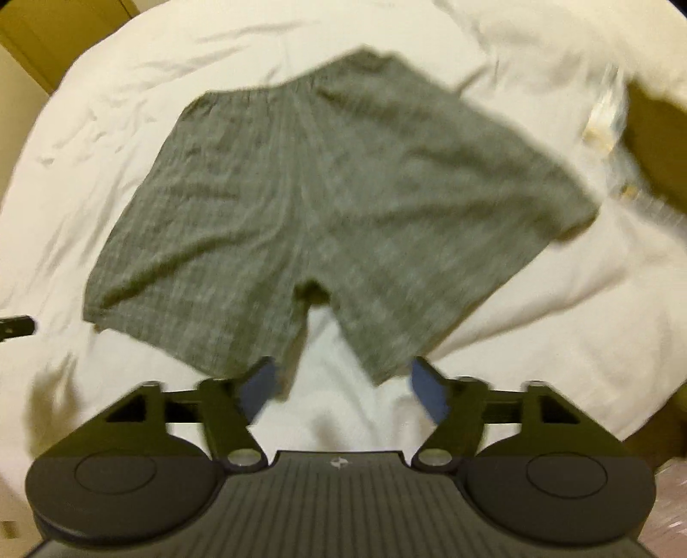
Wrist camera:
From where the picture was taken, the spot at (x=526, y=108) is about 29.3 cm away.
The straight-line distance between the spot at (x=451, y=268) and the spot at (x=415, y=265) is 3.0 cm.
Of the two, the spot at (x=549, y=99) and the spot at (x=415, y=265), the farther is the spot at (x=549, y=99).
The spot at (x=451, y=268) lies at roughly 24.9 cm from the camera.
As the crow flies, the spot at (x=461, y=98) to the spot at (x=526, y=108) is 8.1 cm.
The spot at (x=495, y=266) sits 24.8 cm from the camera.
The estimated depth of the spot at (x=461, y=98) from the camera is 31.1 cm.
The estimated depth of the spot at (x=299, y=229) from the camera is 28.3 cm.
